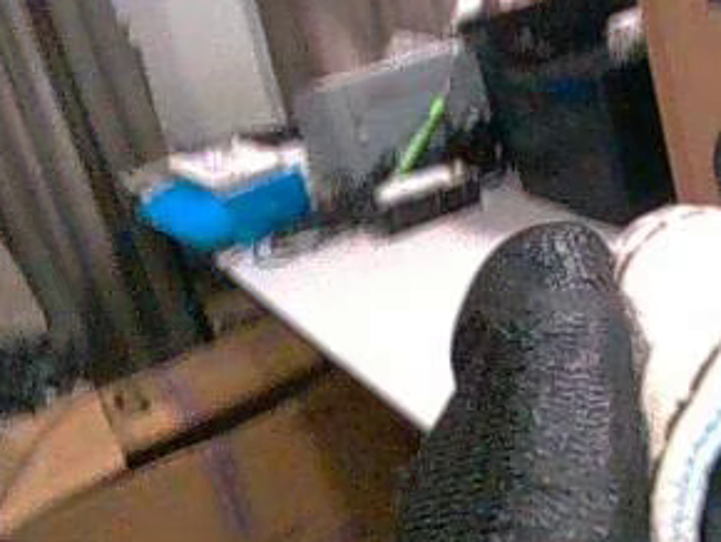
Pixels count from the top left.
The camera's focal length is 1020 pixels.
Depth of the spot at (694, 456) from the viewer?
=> approx. 61 mm
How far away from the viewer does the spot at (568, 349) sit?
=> approx. 68 mm
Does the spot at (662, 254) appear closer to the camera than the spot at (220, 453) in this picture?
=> yep
